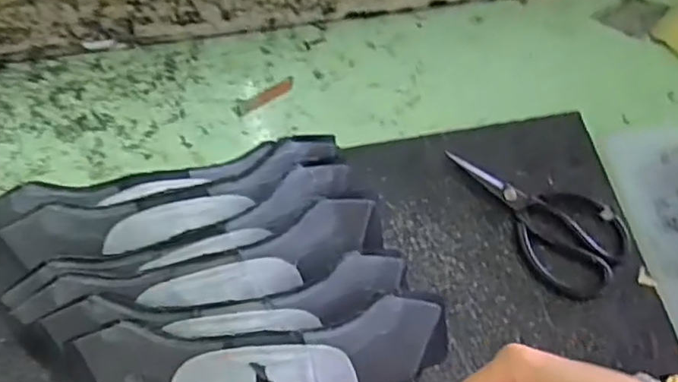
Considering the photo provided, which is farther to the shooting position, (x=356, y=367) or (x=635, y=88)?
(x=635, y=88)

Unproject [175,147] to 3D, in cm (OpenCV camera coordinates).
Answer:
(-17.0, -4.4, 62.2)

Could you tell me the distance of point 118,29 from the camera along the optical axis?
0.65m

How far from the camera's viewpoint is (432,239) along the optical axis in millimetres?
575

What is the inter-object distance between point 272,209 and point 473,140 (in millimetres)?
232

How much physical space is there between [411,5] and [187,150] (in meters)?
0.31

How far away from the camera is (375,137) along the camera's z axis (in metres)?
0.66

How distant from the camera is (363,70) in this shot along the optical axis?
2.272 feet

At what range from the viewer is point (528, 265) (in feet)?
1.89

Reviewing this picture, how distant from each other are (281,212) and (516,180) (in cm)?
24.4

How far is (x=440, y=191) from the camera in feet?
1.96

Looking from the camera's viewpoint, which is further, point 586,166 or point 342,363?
point 586,166

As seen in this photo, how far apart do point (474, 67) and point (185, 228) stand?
0.38 metres

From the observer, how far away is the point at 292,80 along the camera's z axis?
67.8 centimetres

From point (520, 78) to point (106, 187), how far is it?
45.3 centimetres

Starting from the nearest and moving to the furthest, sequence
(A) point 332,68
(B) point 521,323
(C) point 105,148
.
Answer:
1. (B) point 521,323
2. (C) point 105,148
3. (A) point 332,68

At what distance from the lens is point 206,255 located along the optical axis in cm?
48.5

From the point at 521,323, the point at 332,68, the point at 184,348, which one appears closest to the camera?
the point at 184,348

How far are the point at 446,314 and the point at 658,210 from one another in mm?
255

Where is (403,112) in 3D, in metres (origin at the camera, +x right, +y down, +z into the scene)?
(0.069, -0.084, 0.674)

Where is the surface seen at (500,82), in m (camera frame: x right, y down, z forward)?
(0.176, -0.117, 0.688)

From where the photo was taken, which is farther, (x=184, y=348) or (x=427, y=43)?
(x=427, y=43)

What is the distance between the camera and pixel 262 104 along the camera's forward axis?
0.66 meters
